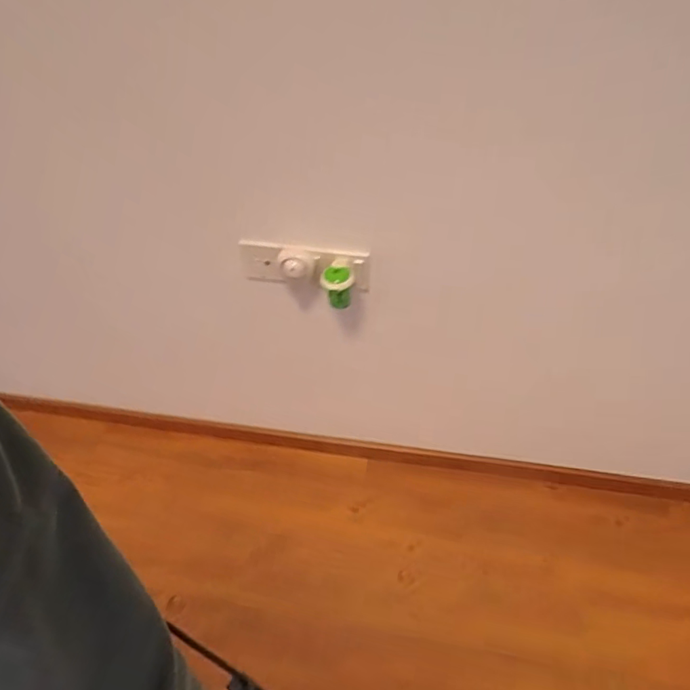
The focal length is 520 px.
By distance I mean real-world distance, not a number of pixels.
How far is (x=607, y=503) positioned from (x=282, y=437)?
2.820ft

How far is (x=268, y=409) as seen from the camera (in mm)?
1381

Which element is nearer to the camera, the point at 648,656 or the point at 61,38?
the point at 61,38

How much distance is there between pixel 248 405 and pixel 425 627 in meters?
0.680

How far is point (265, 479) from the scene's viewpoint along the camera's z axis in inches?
55.24

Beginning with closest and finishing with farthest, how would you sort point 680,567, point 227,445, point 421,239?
point 421,239, point 680,567, point 227,445

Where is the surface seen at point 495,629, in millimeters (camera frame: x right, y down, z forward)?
(334, 632, 1156)

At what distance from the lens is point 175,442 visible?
1503mm

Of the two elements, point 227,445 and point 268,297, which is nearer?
point 268,297

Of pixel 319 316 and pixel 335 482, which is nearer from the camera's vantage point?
pixel 319 316

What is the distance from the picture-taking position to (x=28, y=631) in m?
0.260

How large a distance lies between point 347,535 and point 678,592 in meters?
0.766

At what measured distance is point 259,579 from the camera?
1239 millimetres

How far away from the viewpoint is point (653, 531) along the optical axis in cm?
127.4

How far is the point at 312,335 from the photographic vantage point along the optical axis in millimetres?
1165

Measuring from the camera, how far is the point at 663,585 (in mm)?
1197

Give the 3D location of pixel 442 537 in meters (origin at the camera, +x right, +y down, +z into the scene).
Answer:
(0.240, 0.473, 1.277)

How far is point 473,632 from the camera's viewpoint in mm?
1151

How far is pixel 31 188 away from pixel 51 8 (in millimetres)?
305

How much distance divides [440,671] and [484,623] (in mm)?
141

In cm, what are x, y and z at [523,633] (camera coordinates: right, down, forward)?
(39.5, 63.7, 115.0)

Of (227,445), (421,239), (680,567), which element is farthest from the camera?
(227,445)

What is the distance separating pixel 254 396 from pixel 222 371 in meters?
0.108
